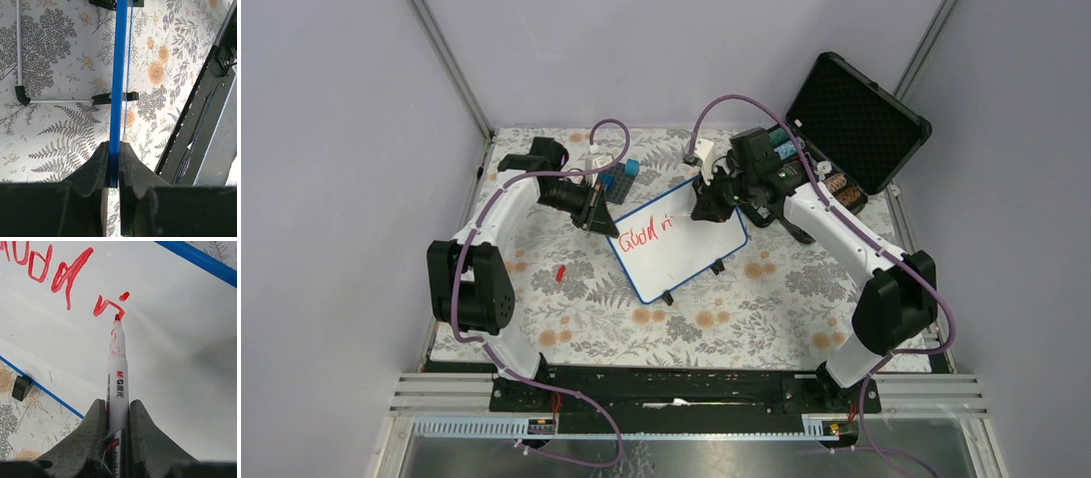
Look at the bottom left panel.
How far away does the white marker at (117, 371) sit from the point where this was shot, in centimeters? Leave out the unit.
14.0
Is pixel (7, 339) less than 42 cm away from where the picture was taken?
Yes
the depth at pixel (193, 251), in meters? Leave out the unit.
0.154
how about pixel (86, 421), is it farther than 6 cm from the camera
Yes
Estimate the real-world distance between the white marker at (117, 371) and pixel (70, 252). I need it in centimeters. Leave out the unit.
9.7
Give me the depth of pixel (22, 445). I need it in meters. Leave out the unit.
0.355
